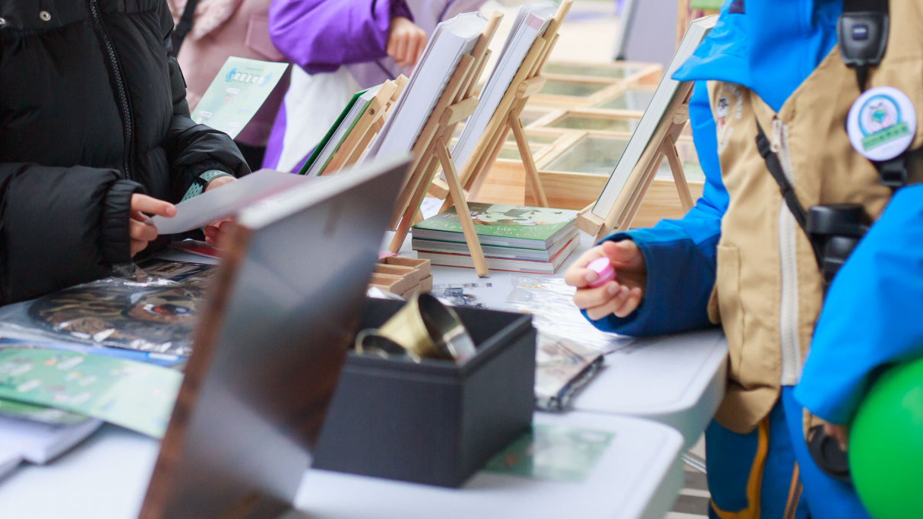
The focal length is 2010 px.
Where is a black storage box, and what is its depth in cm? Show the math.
Position in the image: (431, 403)
Opposite edges: (316, 454), (536, 355)
Size in pixels = sqrt((536 - 316)^2 + (454 - 355)^2) = 241 px
Physical size ≈ 19.1 cm
Depth = focal length * physical size / size in pixels = 2010 * 19.1 / 241 = 159.3 cm
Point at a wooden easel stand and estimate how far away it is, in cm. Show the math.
Position in the image: (646, 175)
Opposite edges: (599, 239), (688, 84)
Size in pixels = sqrt((688 - 599)^2 + (239 - 84)^2) = 179 px
Physical size ≈ 20.6 cm
Depth = focal length * physical size / size in pixels = 2010 * 20.6 / 179 = 231.3 cm
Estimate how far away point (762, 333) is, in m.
1.861
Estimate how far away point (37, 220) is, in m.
1.882
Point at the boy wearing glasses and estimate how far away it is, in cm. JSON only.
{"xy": [23, 36], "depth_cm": 200.5}
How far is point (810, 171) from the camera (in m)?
1.829
